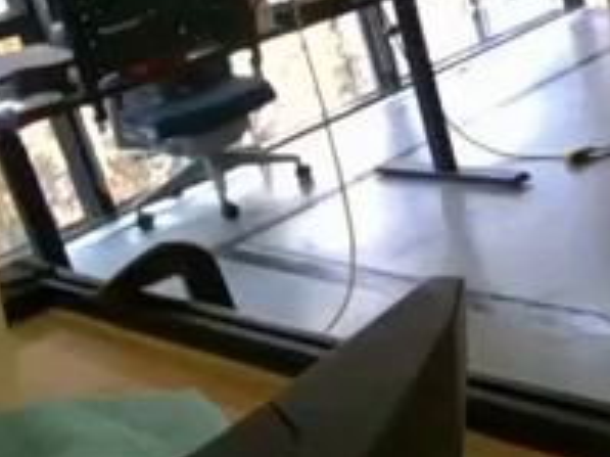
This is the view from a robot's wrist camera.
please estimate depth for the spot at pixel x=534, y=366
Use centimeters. 219.4
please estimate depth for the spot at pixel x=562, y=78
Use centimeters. 437.9
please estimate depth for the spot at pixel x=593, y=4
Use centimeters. 546.3
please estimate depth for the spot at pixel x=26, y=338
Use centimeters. 75.1
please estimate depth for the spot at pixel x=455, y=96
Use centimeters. 460.8
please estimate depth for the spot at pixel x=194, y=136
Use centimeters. 307.4
